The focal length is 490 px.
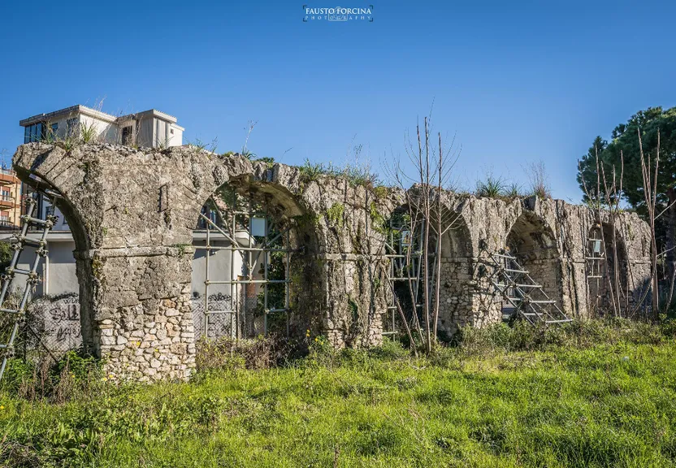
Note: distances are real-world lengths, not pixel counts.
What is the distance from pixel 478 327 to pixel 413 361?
11.0 ft

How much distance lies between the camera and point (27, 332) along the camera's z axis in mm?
7801

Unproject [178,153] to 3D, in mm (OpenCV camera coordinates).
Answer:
(-2759, -1397, 8547)

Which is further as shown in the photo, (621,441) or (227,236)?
(227,236)

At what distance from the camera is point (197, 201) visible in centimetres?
865

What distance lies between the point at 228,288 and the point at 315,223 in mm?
6401

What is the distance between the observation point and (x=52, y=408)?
20.3 feet

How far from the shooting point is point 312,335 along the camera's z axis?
33.5 ft

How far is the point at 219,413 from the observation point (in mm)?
5973

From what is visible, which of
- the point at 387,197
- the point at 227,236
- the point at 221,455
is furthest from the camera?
the point at 387,197

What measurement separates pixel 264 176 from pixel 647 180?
444 inches

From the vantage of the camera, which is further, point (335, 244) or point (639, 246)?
point (639, 246)

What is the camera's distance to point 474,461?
4715mm

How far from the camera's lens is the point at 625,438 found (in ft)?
16.3

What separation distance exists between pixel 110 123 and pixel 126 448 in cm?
792

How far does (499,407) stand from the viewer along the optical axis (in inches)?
244

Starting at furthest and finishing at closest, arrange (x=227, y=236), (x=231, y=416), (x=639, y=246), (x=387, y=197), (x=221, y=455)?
(x=639, y=246), (x=387, y=197), (x=227, y=236), (x=231, y=416), (x=221, y=455)

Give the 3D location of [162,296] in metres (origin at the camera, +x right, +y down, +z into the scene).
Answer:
(-2.86, 1.03, 8.07)

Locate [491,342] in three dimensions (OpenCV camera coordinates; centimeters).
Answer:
(343, 243, 1109)

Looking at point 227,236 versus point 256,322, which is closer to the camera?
point 227,236

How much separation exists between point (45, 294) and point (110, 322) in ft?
33.6

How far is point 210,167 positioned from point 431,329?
20.9 feet

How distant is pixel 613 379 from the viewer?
7250mm
